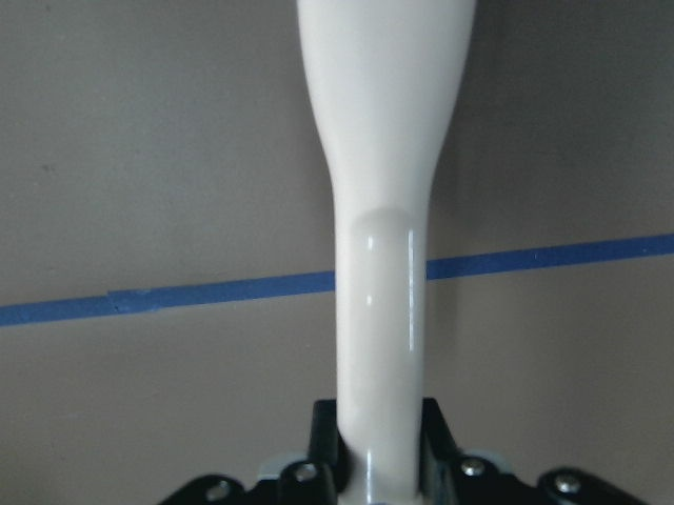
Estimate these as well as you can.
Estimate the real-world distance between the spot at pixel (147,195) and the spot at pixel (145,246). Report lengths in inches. 0.8 in.
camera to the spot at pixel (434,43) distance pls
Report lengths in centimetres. 10.0 cm.
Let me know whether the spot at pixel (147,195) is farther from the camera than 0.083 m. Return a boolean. True
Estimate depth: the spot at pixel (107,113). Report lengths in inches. 6.2 in.
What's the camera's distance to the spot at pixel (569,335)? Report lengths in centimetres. 22.1 cm.
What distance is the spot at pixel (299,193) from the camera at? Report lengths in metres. 0.176 m.
